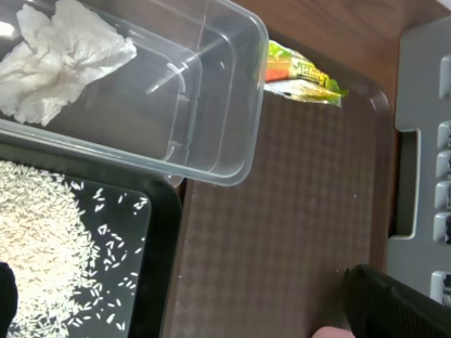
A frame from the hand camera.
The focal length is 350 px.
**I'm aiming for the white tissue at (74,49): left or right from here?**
left

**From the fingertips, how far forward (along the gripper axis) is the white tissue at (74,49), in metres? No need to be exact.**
0.21 metres

